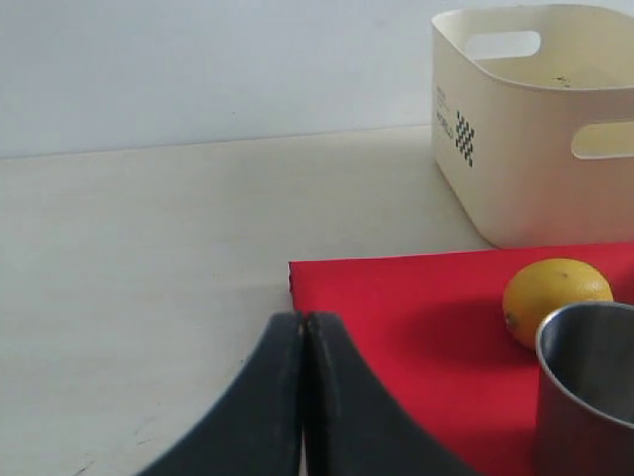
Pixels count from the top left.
What's the z-distance of the cup seen at (613, 404) from the camera, in millimeters?
308 millimeters
Determine whether point (139, 115) or point (299, 206) is closer to the camera.
Point (299, 206)
From where this photo was taken, how far away is point (139, 208), in millimeters?
552 millimeters
How far apart, point to point, are point (139, 208) and point (299, 206), in millimeters?
153 millimeters
Please compute the straight-line distance between point (625, 311) and the cup seen at (613, 404). Report lengths in millimeters.
49 millimeters
